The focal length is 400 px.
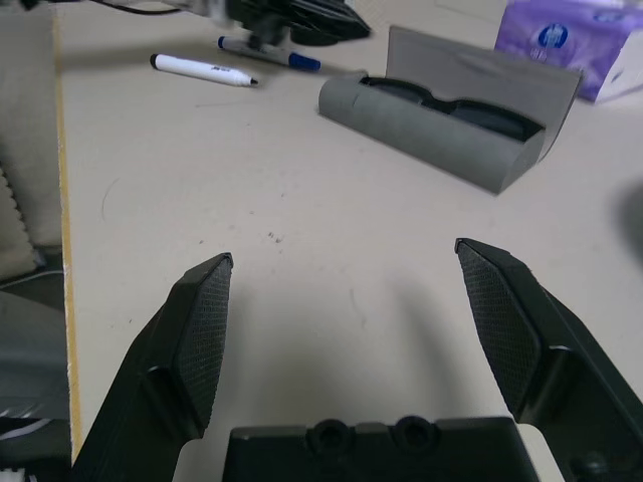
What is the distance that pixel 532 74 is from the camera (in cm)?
27.2

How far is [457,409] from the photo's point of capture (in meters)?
0.14

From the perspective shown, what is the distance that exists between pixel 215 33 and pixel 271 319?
45.9 cm

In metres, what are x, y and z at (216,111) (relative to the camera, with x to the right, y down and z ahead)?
(-0.082, -0.105, 0.323)

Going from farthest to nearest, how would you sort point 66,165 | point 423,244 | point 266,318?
1. point 66,165
2. point 423,244
3. point 266,318

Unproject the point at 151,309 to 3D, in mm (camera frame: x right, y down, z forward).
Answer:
(-70, 29, 168)

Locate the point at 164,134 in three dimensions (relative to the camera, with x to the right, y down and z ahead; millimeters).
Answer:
(-112, -79, 291)

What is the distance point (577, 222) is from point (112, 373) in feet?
0.81

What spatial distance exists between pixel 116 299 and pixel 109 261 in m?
0.03

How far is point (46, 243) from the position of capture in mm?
1211

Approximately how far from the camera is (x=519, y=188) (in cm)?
25.1

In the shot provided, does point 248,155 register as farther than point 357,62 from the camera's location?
No

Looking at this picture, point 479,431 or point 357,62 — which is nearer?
point 479,431

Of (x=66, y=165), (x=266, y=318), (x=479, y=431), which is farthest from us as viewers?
(x=66, y=165)

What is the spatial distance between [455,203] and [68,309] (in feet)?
0.68

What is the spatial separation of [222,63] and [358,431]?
42.3 centimetres

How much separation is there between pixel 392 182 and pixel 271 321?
13.0 cm

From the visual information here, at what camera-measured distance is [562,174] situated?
266 millimetres

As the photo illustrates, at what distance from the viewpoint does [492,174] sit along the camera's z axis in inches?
9.26

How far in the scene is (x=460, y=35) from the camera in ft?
1.74

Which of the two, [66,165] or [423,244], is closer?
[423,244]

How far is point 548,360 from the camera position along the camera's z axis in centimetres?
7.8

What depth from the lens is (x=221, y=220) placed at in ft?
0.71
